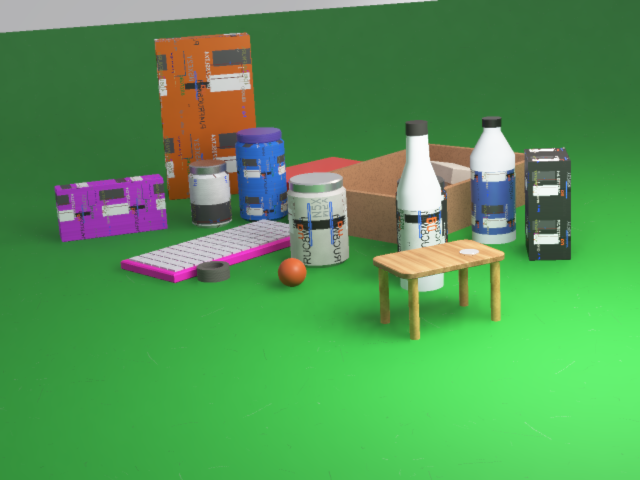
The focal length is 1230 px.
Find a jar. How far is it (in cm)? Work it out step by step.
Location: (210, 193)
Endpoints: (207, 160), (212, 227)
Apparent size = √((212 − 207)² + (227 − 160)²) = 67 px
True size ≈ 11.4 cm
Distance = focal length × true size ÷ apparent size = 1230 × 11.4 ÷ 67 = 209.3 cm
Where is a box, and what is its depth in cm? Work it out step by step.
Location: (203, 102)
Endpoints: (161, 119), (254, 111)
Apparent size = √((254 − 161)² + (119 − 111)²) = 93 px
True size ≈ 17.3 cm
Distance = focal length × true size ÷ apparent size = 1230 × 17.3 ÷ 93 = 228.8 cm
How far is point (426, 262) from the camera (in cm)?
152.2
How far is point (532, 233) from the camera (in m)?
1.79
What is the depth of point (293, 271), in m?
1.73
